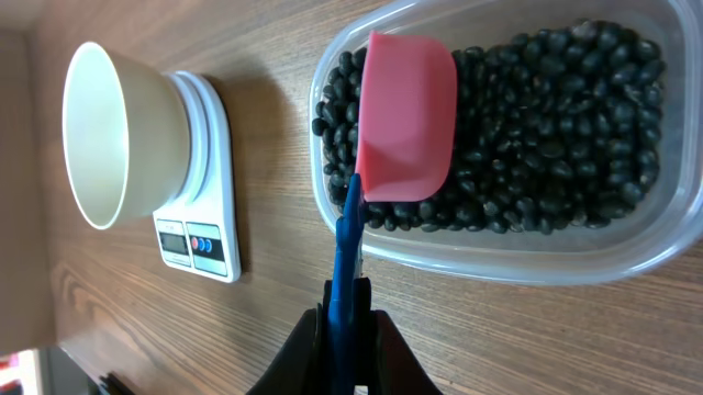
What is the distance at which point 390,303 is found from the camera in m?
0.259

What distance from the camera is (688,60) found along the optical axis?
0.351ft

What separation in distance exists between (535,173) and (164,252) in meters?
0.427

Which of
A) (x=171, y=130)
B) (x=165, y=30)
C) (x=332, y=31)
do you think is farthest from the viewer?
(x=165, y=30)

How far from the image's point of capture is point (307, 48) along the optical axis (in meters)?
0.288

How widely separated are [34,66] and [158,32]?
0.629 metres

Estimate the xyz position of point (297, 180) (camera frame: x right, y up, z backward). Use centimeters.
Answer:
(-4.4, 1.4, -30.8)

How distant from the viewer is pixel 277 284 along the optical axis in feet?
1.107

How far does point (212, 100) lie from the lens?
0.344 m

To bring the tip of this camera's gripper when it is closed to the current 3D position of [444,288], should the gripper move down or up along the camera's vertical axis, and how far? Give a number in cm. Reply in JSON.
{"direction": "down", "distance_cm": 2.5}

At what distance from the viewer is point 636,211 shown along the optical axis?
14.1cm

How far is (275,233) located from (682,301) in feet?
0.916

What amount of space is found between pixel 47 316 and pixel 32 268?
5.39 inches

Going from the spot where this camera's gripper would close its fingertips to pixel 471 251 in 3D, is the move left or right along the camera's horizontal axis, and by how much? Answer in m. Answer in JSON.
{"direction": "right", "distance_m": 0.053}

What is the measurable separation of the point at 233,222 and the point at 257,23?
0.189 m

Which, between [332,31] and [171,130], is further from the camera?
[171,130]

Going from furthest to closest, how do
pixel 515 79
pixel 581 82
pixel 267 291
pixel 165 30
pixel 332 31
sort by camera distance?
pixel 165 30 → pixel 267 291 → pixel 332 31 → pixel 515 79 → pixel 581 82

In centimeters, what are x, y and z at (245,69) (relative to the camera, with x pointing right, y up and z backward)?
(-9.8, 12.2, -33.9)

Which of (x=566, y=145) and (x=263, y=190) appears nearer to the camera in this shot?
(x=566, y=145)

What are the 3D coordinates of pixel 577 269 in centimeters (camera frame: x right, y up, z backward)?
(8.1, -2.6, -12.5)

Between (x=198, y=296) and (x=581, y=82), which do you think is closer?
(x=581, y=82)

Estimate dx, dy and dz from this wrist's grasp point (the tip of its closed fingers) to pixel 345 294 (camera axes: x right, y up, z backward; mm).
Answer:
(0, 12, 11)

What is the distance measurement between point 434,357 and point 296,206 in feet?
0.528

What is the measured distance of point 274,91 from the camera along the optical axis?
1.038ft

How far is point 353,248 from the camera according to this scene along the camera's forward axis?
93 mm

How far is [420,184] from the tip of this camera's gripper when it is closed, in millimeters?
70

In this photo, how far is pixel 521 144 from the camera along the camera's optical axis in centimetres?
17.4
